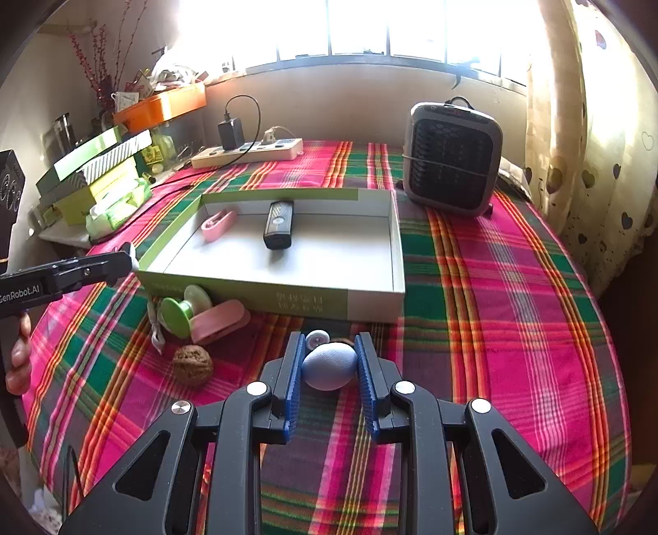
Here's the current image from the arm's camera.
How far off is the plaid tablecloth at <514, 288> from the power strip at <227, 157>?
53.6cm
Report the point-to-point distance between the grey heater at <452, 163> and pixel <173, 155>.
65.0cm
Is pixel <454, 410> set back farther from the camera than the power strip at <227, 157>? (Y/N)
N
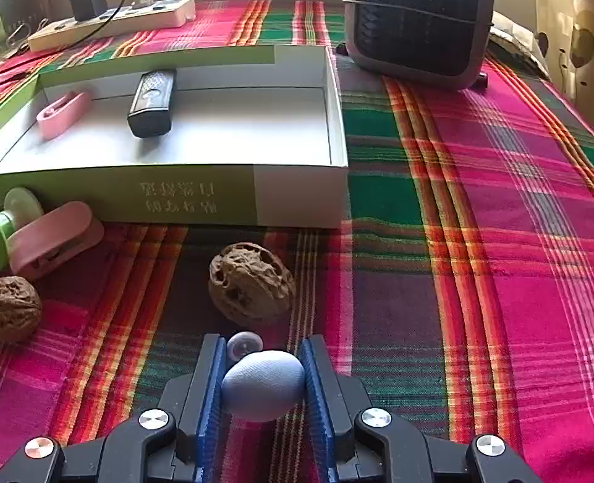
How far off is the table at <509, 268> from pixel <506, 146>?
11.6cm
Report the point-to-point distance between the heater at <419, 5> and the plaid tablecloth at <509, 300>.
21.4cm
Is the walnut at <251, 281> set back farther from the camera than pixel <276, 212>? (Y/N)
N
